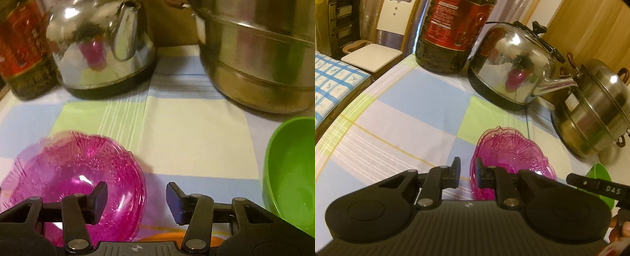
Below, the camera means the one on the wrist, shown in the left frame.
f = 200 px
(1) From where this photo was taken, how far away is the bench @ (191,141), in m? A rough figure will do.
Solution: 0.29
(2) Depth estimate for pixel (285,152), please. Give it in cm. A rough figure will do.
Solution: 20
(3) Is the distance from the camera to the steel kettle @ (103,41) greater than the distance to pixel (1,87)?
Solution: no
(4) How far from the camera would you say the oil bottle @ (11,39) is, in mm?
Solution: 303
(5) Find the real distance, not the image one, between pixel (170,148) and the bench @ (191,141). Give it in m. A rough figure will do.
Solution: 0.03
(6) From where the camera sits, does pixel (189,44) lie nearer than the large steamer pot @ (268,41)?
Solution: no
